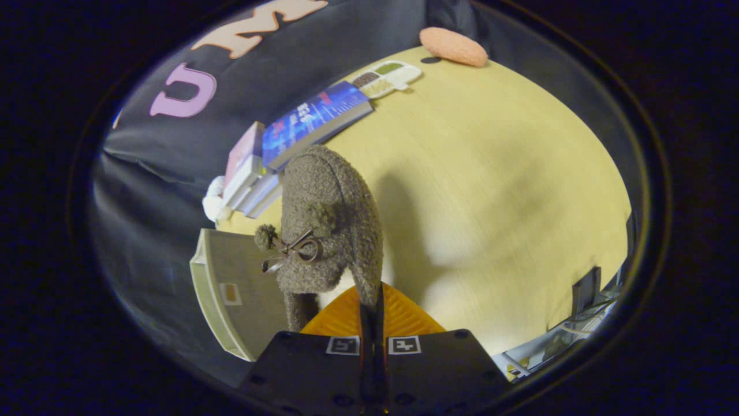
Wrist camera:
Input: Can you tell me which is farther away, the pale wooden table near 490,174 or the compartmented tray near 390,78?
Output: the compartmented tray
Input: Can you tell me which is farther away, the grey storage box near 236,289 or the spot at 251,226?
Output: the spot at 251,226
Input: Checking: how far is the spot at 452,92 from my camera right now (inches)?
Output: 10.0 inches
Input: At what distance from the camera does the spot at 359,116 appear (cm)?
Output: 32.4 centimeters
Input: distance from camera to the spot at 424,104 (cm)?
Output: 27.5 centimeters
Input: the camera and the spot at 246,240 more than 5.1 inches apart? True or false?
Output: true
